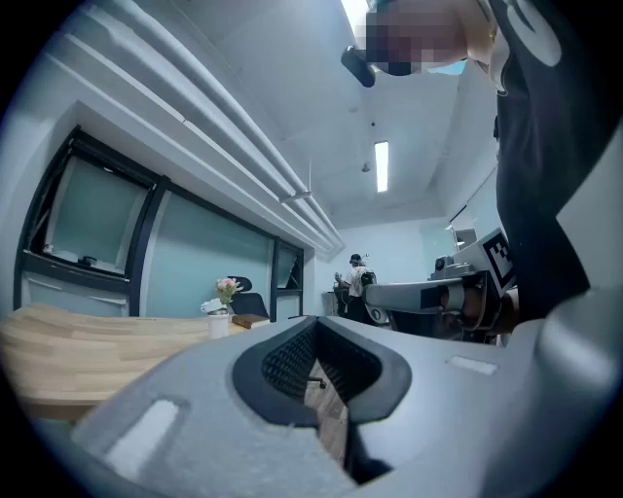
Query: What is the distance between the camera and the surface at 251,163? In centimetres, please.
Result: 111.7 cm
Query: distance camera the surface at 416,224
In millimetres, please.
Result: 3096 mm
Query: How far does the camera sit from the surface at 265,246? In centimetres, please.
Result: 216.5 cm
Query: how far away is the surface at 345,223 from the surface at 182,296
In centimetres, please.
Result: 368.0 cm
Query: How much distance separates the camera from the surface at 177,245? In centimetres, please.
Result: 103.3 cm
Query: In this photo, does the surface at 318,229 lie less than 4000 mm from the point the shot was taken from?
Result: Yes
